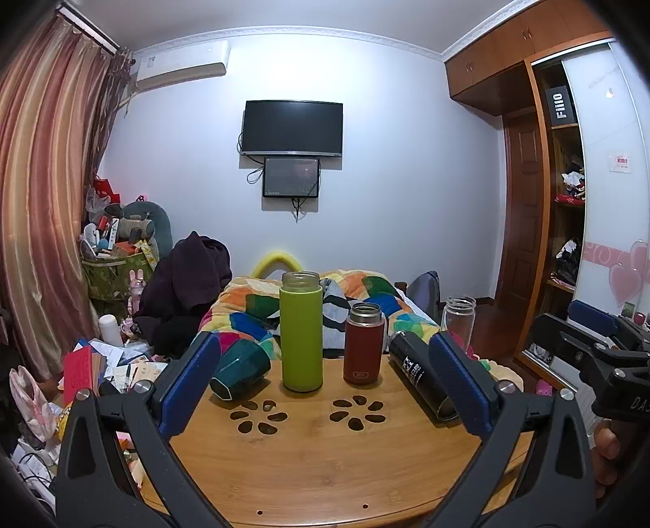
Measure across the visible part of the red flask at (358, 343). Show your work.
Actual size ≈ 5.9 cm
Opposite edges: (344, 342), (382, 346)
Size in pixels = √((382 - 344)² + (346 - 342)²) = 38 px
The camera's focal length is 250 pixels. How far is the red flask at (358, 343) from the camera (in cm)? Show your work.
Depth = focal length · actual size / size in pixels = 250 · 5.9 / 38 = 38.8 cm
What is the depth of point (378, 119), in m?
1.757
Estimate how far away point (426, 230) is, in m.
2.015
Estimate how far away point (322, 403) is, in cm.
32.2
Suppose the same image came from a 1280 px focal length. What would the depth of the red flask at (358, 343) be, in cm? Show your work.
Depth = focal length · actual size / size in pixels = 1280 · 5.9 / 38 = 198.7 cm
